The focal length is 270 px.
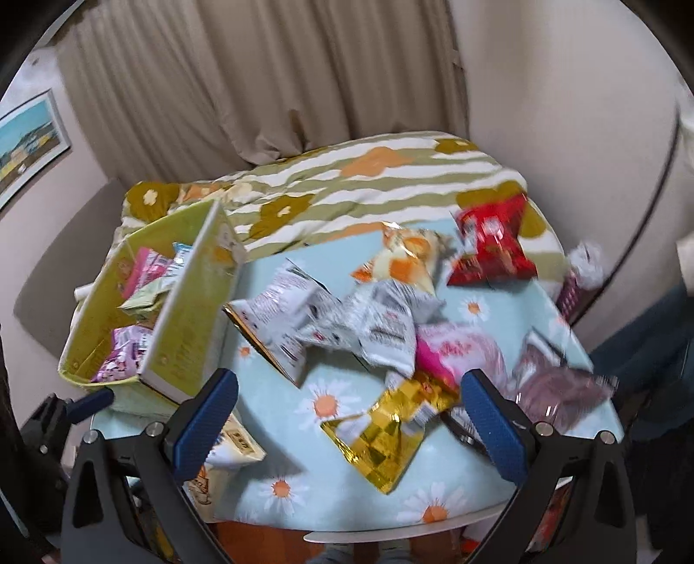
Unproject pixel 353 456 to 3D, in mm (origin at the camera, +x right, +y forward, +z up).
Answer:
(4, 196, -136)

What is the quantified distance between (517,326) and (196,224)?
49.3cm

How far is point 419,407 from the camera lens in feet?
0.639

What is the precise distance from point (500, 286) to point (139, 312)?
0.452 meters

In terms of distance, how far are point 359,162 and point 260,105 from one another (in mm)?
633

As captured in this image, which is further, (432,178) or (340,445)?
(432,178)

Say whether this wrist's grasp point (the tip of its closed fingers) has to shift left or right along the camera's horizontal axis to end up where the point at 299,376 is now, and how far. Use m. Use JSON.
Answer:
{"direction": "left", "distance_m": 0.053}

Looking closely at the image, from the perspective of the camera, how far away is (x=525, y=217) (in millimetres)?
589

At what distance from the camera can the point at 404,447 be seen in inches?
7.44

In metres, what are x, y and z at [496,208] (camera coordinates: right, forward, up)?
(0.178, 0.273, 0.105)

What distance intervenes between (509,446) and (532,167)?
1.110 m

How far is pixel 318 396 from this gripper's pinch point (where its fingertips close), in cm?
15.1

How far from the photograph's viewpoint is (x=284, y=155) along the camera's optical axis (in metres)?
1.224

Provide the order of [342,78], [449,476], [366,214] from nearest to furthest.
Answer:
[449,476] → [366,214] → [342,78]

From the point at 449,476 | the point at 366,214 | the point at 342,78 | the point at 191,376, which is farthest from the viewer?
the point at 342,78

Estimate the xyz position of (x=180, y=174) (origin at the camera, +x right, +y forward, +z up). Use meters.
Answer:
(-1.021, 1.257, 0.736)

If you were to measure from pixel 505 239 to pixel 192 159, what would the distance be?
5.350 ft

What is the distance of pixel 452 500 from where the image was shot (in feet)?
0.540

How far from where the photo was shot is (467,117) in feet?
3.623

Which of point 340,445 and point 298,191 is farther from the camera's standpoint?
point 298,191

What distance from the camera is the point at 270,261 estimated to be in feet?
1.375

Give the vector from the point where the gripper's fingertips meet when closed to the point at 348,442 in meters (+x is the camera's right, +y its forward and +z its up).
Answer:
(-0.002, 0.071, -0.087)

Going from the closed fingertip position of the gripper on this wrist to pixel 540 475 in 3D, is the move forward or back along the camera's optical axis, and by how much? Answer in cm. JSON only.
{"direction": "back", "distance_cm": 8.5}

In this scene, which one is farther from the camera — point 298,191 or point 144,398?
point 298,191

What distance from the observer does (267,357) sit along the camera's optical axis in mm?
274

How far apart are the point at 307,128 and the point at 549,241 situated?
3.859ft

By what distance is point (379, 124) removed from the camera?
1218 millimetres
